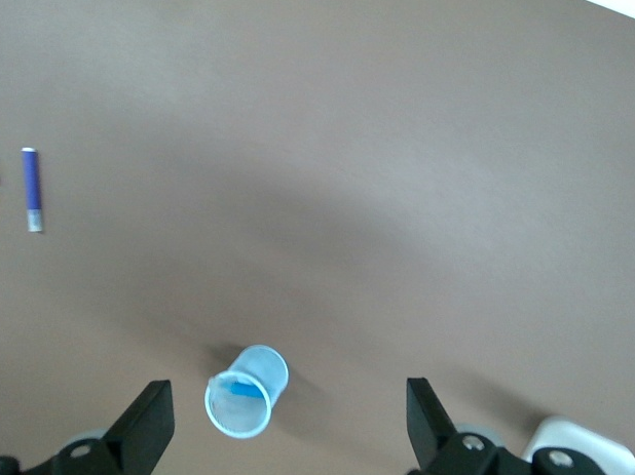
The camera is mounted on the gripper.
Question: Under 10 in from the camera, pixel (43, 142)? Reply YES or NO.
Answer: NO

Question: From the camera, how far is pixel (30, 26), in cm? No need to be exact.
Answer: Maybe 61 cm.

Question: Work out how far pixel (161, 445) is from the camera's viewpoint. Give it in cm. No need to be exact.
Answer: Around 14 cm.

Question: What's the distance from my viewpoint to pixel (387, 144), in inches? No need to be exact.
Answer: Roughly 21 in from the viewpoint.

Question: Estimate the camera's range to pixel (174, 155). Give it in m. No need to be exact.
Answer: Estimated at 0.59 m.

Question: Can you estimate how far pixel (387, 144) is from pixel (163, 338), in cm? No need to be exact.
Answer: It's about 45 cm.

